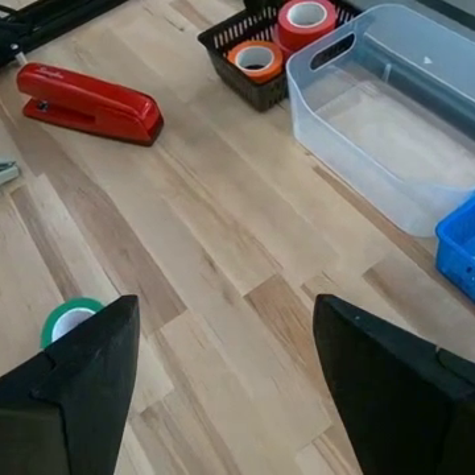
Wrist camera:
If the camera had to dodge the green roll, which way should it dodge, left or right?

right

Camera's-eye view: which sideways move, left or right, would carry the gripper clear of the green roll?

right

